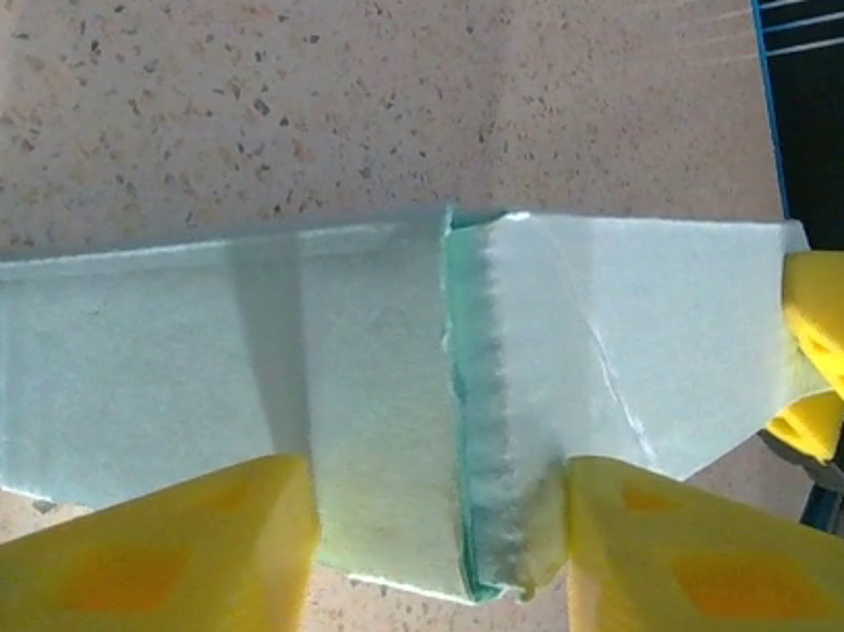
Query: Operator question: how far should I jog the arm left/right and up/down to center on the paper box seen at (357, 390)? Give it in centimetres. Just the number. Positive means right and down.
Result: -0.8, -1.2
